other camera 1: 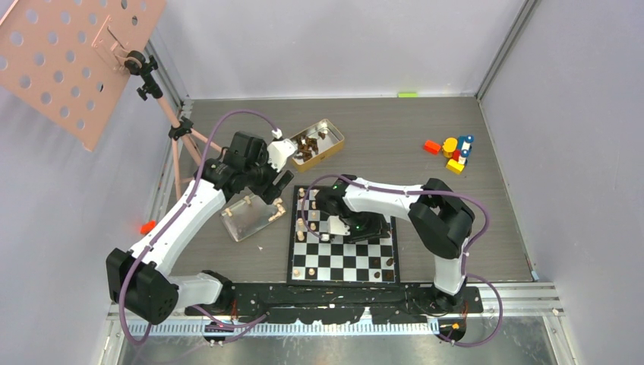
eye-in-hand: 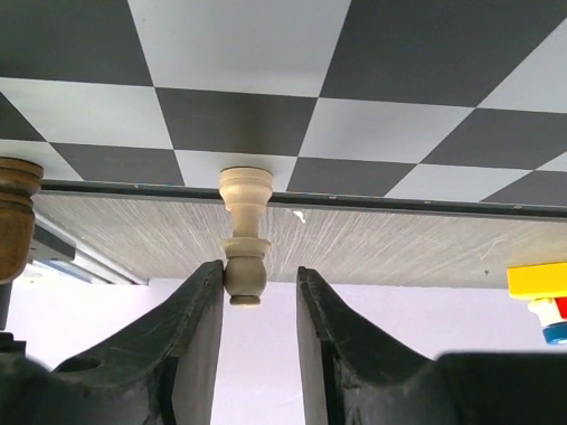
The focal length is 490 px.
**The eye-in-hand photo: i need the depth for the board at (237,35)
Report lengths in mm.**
86 millimeters.

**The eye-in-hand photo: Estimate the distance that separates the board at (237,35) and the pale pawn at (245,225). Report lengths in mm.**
71 millimeters.

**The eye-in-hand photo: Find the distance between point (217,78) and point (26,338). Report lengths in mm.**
573 millimeters.

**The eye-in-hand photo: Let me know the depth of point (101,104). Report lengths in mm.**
112 millimeters.

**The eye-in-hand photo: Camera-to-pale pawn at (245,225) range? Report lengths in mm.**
147 millimeters.

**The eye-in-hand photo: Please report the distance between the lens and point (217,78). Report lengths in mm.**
100 millimeters.

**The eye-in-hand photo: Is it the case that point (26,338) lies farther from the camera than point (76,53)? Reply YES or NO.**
YES.

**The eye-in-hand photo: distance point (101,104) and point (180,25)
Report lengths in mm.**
39 millimeters.

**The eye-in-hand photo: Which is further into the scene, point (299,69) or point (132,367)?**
Point (299,69).

